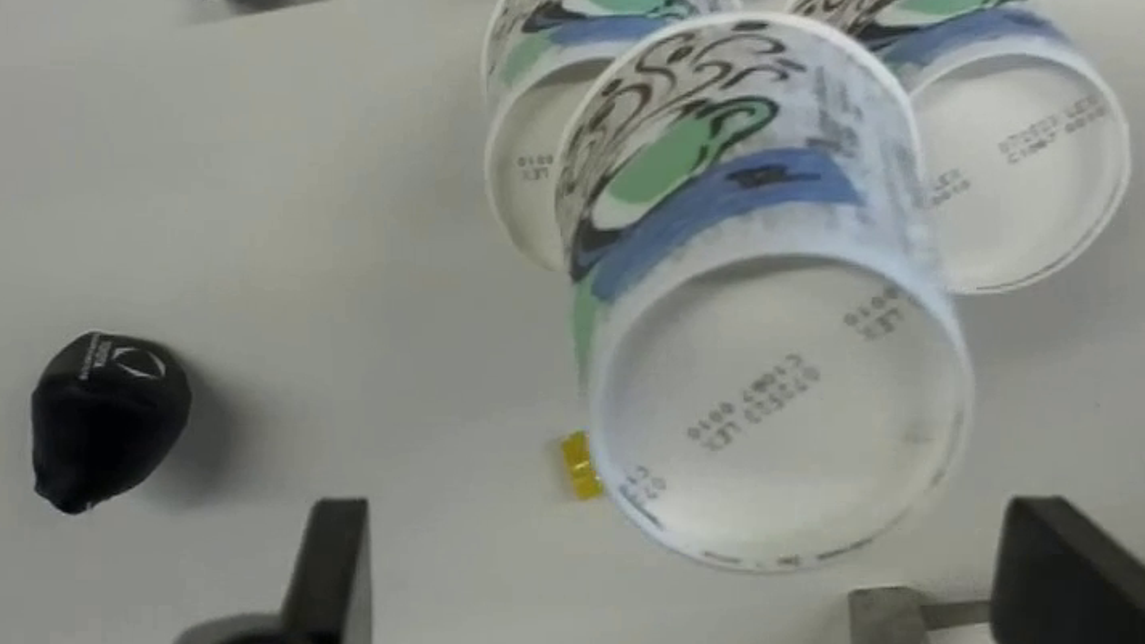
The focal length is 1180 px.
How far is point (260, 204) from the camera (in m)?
0.427
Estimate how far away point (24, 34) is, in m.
0.408
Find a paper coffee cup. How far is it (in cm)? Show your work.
Pixel: (771, 349)
Opposite edges: (574, 319), (935, 266)
Size in the image = sqrt((935 - 574)^2 + (319 - 266)^2) = 365 px
True size: about 5.8 cm
Depth = focal length * true size / size in the image = 1180 * 5.8 / 365 = 18.8 cm
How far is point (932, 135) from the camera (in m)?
0.284
